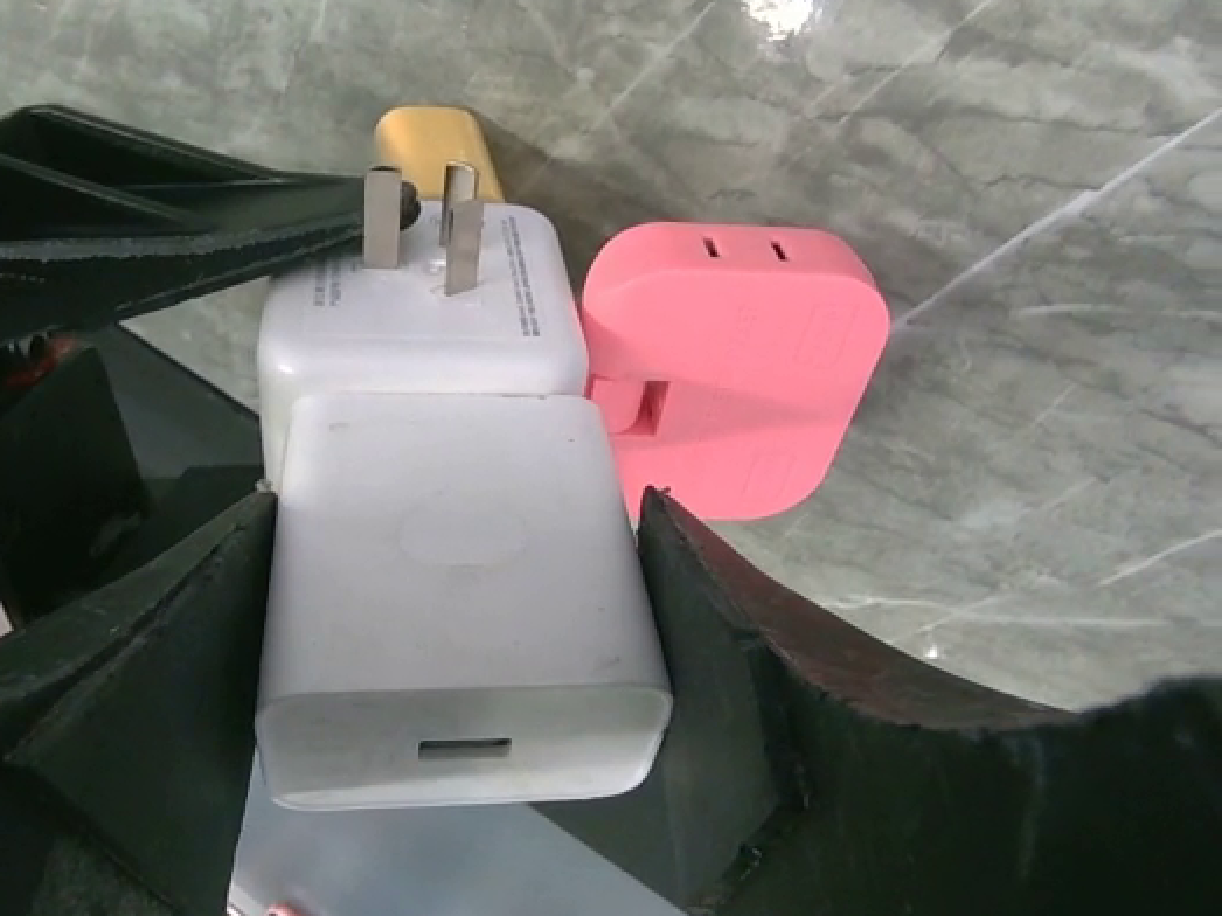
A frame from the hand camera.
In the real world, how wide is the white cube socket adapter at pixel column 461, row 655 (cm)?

~5.0cm

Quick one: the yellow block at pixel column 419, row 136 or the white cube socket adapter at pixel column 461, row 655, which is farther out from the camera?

The yellow block

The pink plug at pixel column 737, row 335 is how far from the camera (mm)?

~154mm

